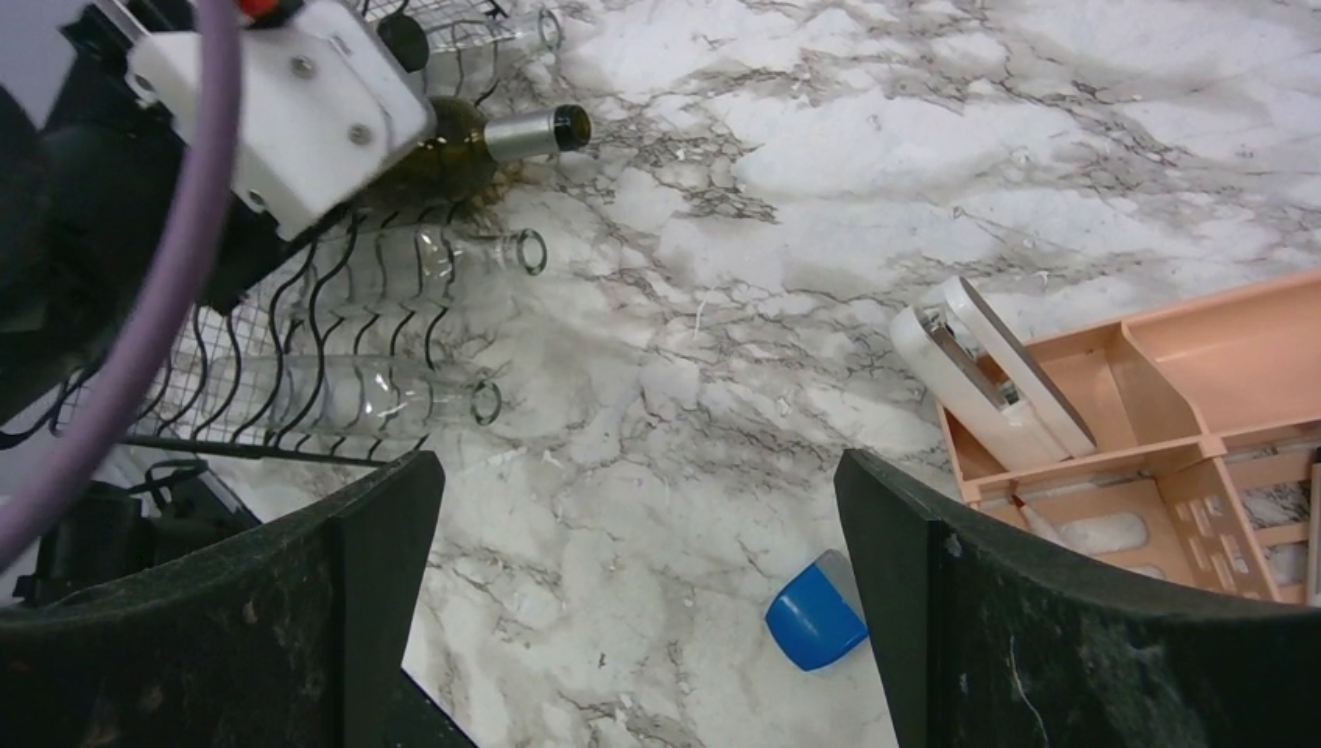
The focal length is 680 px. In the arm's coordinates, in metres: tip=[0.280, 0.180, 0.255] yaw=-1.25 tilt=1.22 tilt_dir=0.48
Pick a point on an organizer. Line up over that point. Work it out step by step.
Organizer: at (1181, 357)
Spot straight below the gripper: (838, 540)
Gap right in the image ≈ 0.158 m
Gap up in the image ≈ 0.068 m
Image right, in the arm's axes = (cos(yaw), sin(yaw)) = (cos(-1.25), sin(-1.25)) = (0.315, -0.949)
Image up, in the arm's axes = (-sin(yaw), cos(yaw)) = (0.949, 0.315)
Move = gap right × image right + gap up × image up = 0.158 × (0.315, -0.949) + 0.068 × (0.949, 0.315) = (0.114, -0.129) m
New position = tip + move = (0.280, 0.180) + (0.114, -0.129) = (0.394, 0.051) m
Length of the move = √(0.114² + (-0.129)²) = 0.172 m
Lined up before moving (within 0.02 m)? 0.172 ≥ 0.02, so no
